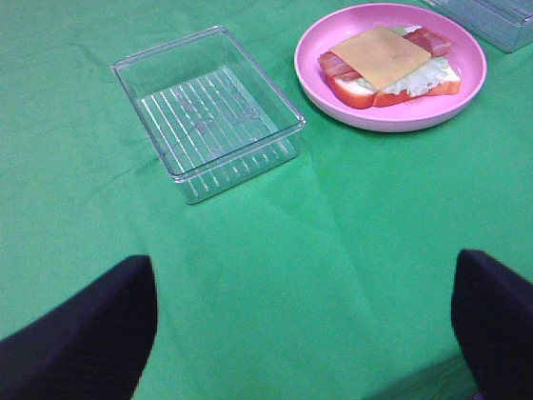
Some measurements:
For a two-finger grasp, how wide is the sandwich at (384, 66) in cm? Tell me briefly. About 14.3 cm across.
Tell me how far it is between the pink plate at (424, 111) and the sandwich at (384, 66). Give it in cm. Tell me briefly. Somewhere around 6.6 cm.
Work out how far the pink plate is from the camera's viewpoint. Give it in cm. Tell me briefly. Depth: 50.3 cm.
